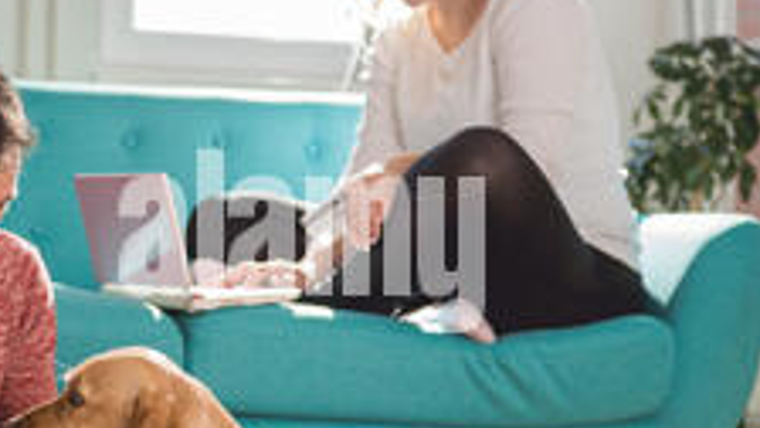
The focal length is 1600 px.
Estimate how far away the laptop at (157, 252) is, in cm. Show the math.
Opposite edges: (94, 273), (295, 267)
Physical span ≈ 28.7 cm
Span in pixels = √((295 − 94)² + (273 − 267)²) = 201 px
Distance from the camera = focal length × physical span ÷ span in pixels = 1600 × 28.7 ÷ 201 = 228.5 cm
